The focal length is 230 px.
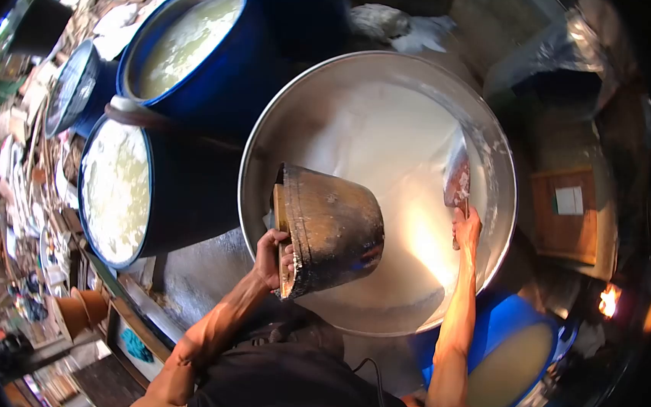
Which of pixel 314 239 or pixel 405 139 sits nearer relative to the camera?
pixel 314 239

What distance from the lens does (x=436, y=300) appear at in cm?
65.3

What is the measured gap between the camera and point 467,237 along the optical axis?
1.688 ft

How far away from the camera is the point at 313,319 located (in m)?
0.485

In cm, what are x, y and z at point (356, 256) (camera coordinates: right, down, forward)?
(6.0, 10.0, 43.2)

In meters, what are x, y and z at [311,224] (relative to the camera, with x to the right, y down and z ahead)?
(-0.025, 0.037, 0.408)

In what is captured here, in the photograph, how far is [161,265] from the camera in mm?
1423

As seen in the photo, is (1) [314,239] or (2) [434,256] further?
(2) [434,256]

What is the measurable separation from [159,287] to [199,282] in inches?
16.91

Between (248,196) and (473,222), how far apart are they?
609mm

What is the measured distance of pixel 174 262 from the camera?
1440 mm

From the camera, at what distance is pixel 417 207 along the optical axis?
72.6 cm

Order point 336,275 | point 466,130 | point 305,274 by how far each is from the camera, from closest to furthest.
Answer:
point 305,274
point 336,275
point 466,130

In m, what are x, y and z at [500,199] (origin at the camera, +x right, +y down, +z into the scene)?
(0.572, -0.016, 0.600)

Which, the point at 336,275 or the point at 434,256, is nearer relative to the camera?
the point at 336,275

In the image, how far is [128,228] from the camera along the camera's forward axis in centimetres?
52.3

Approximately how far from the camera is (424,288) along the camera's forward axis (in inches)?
28.21

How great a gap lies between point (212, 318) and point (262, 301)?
0.363ft

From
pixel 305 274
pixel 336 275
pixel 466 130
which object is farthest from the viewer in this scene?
pixel 466 130

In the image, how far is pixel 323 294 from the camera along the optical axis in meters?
0.740

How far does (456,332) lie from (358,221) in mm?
328

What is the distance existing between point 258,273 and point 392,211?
1.553ft

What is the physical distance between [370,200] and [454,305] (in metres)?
0.318
